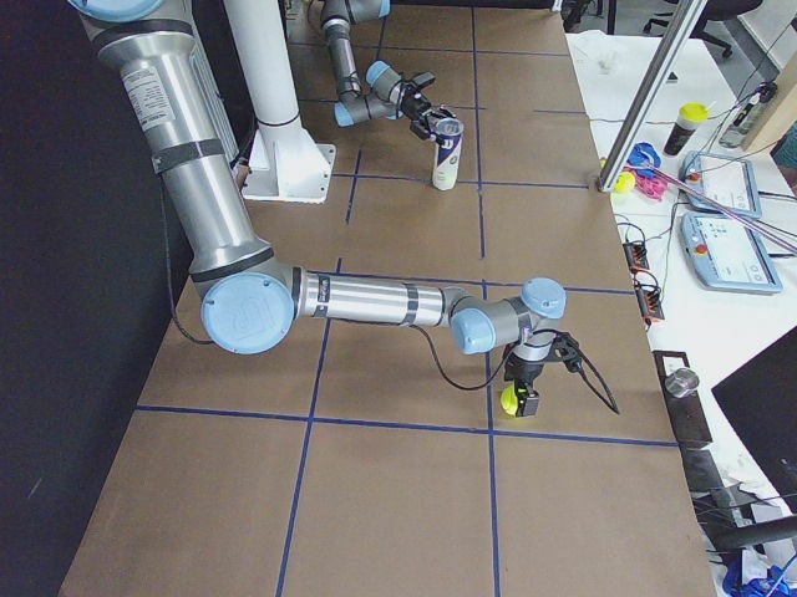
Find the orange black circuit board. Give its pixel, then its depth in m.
(635, 251), 1.380 m
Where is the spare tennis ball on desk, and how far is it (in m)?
(624, 182), 1.544 m
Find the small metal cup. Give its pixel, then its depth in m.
(683, 382), 1.084 m
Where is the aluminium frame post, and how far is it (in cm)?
(681, 20), 102.1 cm
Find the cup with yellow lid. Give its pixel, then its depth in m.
(690, 115), 1.564 m
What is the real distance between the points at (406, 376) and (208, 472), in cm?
46.8
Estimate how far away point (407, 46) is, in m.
1.952
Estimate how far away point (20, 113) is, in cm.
74.7
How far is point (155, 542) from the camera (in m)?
0.884
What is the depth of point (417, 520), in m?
0.908
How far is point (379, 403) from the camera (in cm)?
104.8
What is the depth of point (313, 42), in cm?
195.7
